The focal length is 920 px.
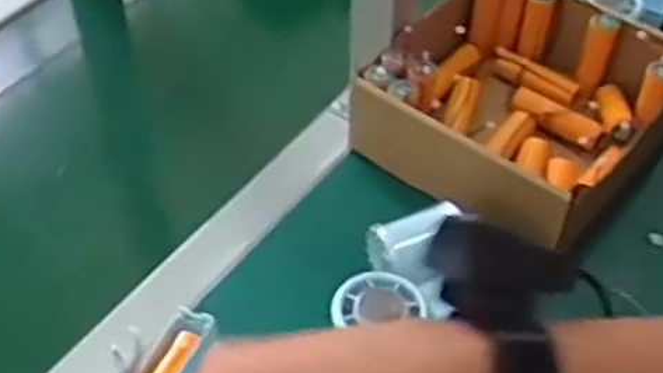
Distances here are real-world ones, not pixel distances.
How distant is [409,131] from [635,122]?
0.17 m

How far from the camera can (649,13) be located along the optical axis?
775 mm

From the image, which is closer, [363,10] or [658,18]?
[363,10]

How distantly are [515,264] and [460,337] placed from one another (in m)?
0.05

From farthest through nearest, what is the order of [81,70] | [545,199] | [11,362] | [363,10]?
[11,362]
[81,70]
[363,10]
[545,199]

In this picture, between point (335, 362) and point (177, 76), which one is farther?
point (177, 76)

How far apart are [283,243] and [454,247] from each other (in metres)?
0.24

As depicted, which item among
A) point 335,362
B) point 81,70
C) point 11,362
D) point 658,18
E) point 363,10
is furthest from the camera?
point 11,362

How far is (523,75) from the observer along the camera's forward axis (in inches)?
29.87

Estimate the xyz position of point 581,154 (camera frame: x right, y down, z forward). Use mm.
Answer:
(189, -24, 705)

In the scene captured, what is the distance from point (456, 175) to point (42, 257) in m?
0.59

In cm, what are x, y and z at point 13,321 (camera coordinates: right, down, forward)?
(-36.7, 15.6, 104.6)

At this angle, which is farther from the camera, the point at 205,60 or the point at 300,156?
the point at 205,60

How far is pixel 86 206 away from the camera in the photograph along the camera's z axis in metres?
1.03

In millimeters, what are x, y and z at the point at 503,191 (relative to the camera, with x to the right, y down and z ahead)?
(115, 3, 618)

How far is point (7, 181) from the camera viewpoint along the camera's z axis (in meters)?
0.99

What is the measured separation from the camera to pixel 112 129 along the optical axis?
3.254ft

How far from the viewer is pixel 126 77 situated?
96.9 cm

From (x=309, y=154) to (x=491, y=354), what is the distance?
0.38 meters

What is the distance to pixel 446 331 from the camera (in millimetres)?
396

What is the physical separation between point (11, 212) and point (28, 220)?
0.069 ft

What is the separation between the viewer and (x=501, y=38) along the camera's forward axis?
0.77m

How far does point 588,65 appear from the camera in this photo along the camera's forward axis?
73.7 centimetres
